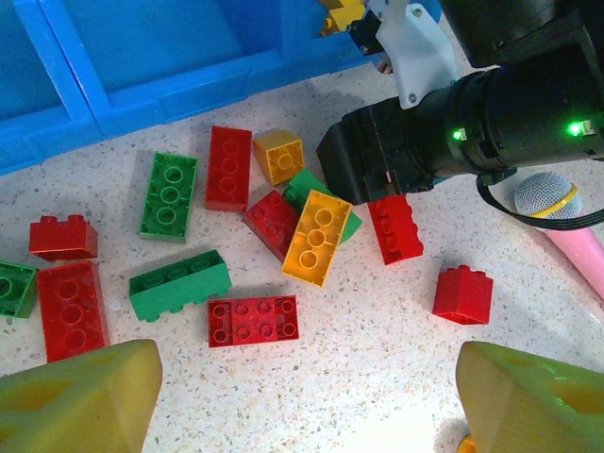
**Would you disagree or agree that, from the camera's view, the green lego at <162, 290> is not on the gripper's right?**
agree

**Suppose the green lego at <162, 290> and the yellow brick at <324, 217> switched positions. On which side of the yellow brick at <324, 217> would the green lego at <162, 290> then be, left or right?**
right

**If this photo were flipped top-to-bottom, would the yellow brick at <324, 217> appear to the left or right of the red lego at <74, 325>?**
right

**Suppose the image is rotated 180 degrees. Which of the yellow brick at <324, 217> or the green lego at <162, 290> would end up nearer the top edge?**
the green lego

